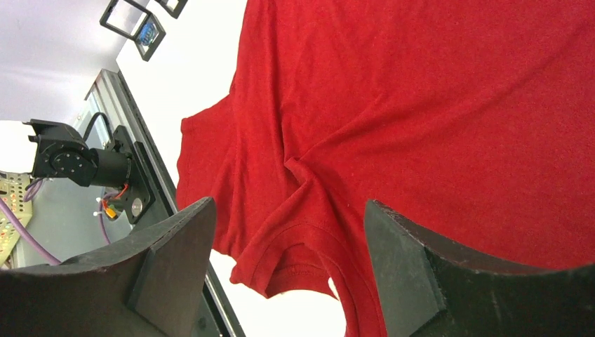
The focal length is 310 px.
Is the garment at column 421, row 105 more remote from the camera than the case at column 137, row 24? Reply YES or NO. NO
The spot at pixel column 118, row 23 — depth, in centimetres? 62.6 cm
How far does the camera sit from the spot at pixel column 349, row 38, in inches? 13.2 in
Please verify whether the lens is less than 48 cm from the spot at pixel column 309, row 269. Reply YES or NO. YES
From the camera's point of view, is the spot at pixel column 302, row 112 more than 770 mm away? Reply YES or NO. NO
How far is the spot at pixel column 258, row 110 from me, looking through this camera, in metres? 0.389 m
